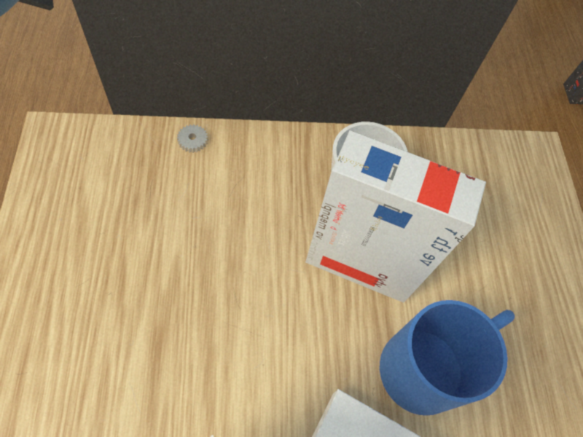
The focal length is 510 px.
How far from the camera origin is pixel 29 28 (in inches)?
61.32

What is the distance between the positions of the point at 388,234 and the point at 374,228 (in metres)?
0.012

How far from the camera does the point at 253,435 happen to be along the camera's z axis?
0.406 meters

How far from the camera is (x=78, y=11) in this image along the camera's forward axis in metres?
0.694

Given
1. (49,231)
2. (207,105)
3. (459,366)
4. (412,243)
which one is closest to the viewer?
(412,243)

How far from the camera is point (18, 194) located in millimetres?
484

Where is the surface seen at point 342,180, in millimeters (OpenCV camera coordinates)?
(34, -25, 337)

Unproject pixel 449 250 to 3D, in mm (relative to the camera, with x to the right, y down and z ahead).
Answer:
(112, 22, 359)

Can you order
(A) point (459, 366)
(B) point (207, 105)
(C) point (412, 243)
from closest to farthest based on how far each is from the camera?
(C) point (412, 243)
(A) point (459, 366)
(B) point (207, 105)

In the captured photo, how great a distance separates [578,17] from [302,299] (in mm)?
1841

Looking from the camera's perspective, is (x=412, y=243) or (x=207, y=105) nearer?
(x=412, y=243)

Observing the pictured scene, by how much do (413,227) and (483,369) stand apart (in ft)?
0.442

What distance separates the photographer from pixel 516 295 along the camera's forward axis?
480 mm

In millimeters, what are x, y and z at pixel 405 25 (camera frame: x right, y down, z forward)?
(163, -276, 726)

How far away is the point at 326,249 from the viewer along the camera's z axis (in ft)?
1.427

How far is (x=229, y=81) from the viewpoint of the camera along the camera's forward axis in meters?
0.824

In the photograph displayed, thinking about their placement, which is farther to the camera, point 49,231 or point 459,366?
point 49,231

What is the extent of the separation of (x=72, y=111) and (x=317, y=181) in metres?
1.149

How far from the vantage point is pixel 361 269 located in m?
0.441

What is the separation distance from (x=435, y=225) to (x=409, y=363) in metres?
0.101

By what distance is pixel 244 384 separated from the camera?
0.423 metres

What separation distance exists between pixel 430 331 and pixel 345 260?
100 mm
